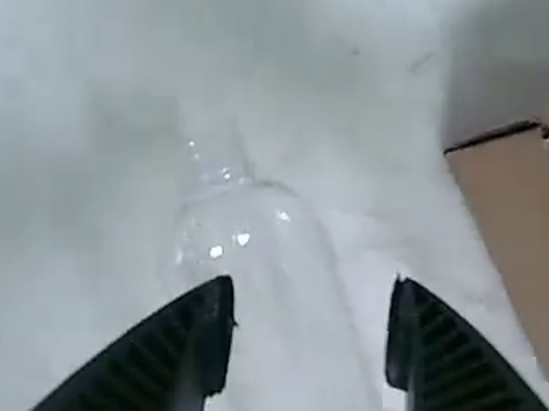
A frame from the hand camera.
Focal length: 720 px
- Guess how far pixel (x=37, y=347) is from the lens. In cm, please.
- Depth: 19.1 centimetres.
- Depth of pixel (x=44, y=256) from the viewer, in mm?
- About 193 millimetres from the camera.
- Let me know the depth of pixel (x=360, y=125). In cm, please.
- It's 20.9 centimetres away.
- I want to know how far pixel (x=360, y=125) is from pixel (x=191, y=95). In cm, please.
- Roughly 4.9 centimetres in a straight line.
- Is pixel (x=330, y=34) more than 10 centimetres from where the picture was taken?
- Yes.
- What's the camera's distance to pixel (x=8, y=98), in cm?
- Depth: 19.8 centimetres.
